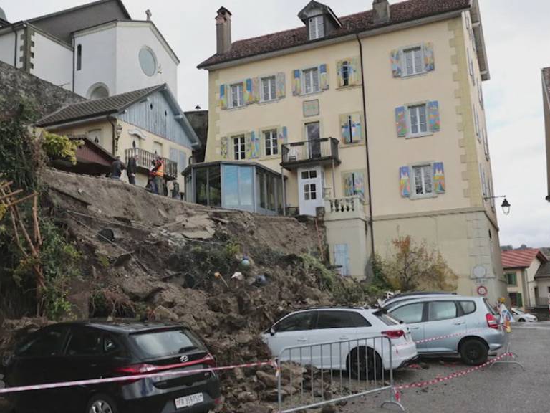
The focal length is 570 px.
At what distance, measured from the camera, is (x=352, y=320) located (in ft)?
36.0

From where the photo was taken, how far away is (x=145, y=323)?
7491 mm

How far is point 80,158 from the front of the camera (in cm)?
1959

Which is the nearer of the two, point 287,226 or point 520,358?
point 520,358

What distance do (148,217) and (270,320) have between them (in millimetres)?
6138

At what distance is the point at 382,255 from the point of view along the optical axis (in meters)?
27.3

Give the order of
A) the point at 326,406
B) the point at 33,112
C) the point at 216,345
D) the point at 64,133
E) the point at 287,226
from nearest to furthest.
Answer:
the point at 326,406
the point at 216,345
the point at 33,112
the point at 287,226
the point at 64,133

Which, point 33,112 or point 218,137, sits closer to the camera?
point 33,112

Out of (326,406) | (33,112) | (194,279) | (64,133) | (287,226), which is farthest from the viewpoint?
(64,133)

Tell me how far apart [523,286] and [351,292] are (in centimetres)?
4244

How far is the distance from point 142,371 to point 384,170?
2256cm

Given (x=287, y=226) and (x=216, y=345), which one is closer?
(x=216, y=345)

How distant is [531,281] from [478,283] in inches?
1617

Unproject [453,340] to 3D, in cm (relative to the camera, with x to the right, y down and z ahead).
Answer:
(385, 289, 1248)

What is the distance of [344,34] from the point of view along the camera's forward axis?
28.9m

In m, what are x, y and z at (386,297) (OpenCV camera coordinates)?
(4.38, 3.57, 22.64)

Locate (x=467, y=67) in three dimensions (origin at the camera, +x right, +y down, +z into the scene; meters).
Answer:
(8.88, -6.45, 26.75)

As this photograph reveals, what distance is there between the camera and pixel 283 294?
16011mm

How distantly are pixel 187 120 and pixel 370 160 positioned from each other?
1319 cm

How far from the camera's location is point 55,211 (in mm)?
13161

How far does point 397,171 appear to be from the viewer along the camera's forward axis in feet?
90.2

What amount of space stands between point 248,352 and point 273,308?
3.23 metres

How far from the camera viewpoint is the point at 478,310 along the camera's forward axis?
12589mm
